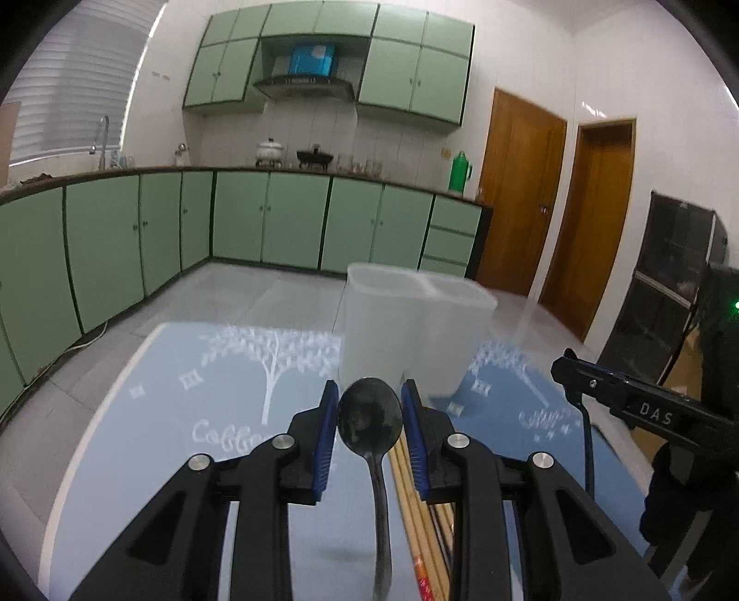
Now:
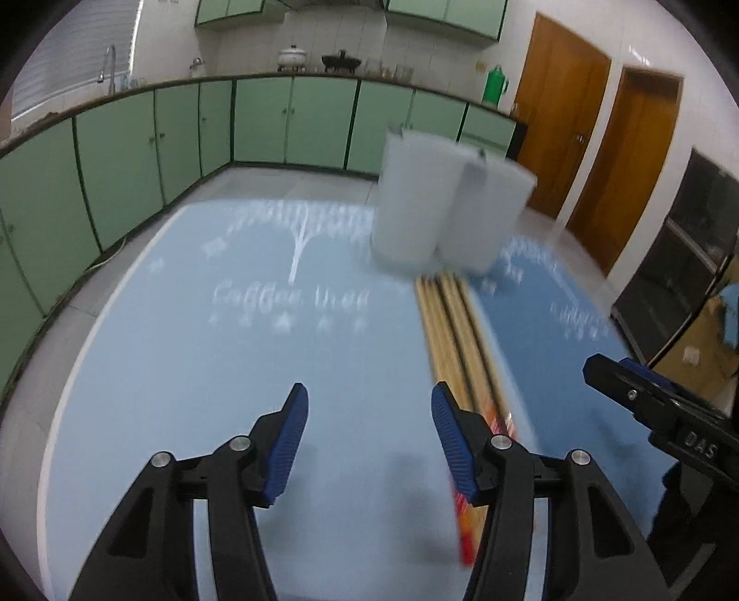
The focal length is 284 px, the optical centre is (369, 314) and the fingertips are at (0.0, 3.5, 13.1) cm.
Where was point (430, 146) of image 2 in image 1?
[389, 292]
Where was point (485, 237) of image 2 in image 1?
[451, 361]
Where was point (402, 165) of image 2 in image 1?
[363, 309]
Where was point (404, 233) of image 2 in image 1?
[369, 369]
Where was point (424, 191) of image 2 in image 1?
[383, 330]
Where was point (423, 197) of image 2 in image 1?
[383, 336]
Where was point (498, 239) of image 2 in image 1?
[463, 360]
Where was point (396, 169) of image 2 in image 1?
[354, 312]
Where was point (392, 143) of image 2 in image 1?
[352, 287]
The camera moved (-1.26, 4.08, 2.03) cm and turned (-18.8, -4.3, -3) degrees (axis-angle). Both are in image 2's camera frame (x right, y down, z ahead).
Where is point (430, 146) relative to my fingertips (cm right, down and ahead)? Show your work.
In image 1: (389, 292)
Lens distortion: too large to triangulate
Estimated depth ~ 19.3 cm
Right of the camera ~ 4.9 cm
Down from the camera ~ -13.3 cm
Offset = (right, down, depth) - fingertips = (4.9, -13.3, 19.3) - (0.0, 3.5, 13.1) = (4.9, -16.8, 6.2) cm
Between the fingers? no
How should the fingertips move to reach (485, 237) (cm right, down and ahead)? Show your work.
In image 1: (451, 361)
Lens distortion: too large to triangulate
Estimated depth ~ 26.2 cm
Right of the camera ~ 11.7 cm
Down from the camera ~ -7.7 cm
Offset = (right, down, depth) - fingertips = (11.7, -7.7, 26.2) - (0.0, 3.5, 13.1) = (11.7, -11.2, 13.1) cm
Between the fingers? no
